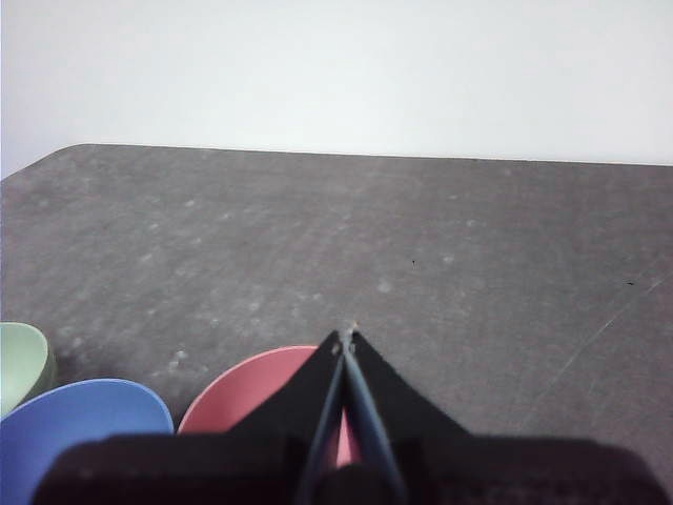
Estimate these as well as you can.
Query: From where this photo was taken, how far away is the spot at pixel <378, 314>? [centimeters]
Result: 49.2 centimeters
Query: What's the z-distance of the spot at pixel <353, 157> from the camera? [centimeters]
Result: 80.9 centimeters
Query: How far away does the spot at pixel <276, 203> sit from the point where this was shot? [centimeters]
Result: 70.3 centimeters
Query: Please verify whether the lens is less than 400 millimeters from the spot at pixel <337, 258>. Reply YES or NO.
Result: NO
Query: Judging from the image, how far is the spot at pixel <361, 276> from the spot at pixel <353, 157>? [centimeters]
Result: 32.5 centimeters
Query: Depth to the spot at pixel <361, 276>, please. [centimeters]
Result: 54.6 centimeters
